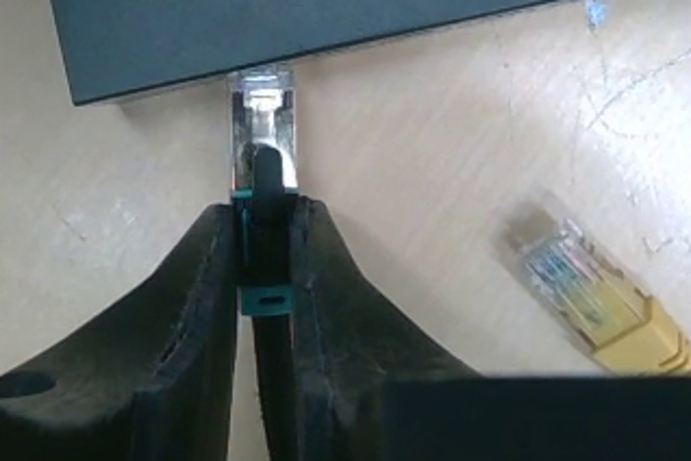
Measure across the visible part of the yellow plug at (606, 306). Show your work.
Real span ≈ 1.3 cm
Opposite edges: (577, 332), (633, 284)
Span in the image = √((633 − 577)² + (332 − 284)²) = 74 px
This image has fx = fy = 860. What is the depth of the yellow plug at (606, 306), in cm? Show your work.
Distance from the camera = focal length × real span ÷ span in the image = 860 × 1.3 ÷ 74 = 15.1 cm
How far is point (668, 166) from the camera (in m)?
0.155
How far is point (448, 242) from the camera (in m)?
0.158
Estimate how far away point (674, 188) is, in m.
0.155
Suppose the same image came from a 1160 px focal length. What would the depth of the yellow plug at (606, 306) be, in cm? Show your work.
Distance from the camera = focal length × real span ÷ span in the image = 1160 × 1.3 ÷ 74 = 20.4 cm
